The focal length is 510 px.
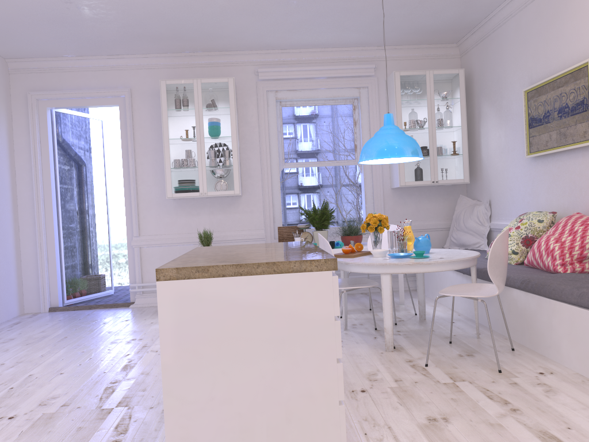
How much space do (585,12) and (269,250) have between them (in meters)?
3.21

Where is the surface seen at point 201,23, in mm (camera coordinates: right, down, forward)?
(-921, -1960, 5060)

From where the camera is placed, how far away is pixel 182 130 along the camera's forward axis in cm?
563

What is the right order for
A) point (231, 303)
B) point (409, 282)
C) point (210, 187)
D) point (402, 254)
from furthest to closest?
point (409, 282), point (210, 187), point (402, 254), point (231, 303)

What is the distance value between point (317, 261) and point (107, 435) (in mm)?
1430

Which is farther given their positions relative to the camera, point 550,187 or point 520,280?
point 550,187

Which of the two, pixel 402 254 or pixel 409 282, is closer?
pixel 402 254

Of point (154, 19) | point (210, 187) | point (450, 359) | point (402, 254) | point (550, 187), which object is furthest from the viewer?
point (210, 187)

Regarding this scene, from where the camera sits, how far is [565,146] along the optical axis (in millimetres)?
4084

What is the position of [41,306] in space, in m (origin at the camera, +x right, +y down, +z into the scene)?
(-2.93, 0.99, 5.91)

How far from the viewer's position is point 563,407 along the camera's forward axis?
8.14 ft

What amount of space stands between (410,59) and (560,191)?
105 inches

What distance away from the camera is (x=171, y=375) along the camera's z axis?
1828 millimetres

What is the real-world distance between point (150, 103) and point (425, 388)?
4.60 m

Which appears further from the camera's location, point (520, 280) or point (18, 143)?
point (18, 143)

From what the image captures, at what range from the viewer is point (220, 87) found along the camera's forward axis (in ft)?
18.5

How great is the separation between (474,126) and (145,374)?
14.9ft

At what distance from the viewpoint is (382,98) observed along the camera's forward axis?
617cm

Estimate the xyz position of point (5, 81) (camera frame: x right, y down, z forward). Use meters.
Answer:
(-3.28, -1.58, 5.80)

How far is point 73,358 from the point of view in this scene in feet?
12.7

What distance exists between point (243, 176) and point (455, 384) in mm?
3831

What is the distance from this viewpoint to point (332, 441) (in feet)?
6.13

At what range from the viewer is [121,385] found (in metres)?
3.17
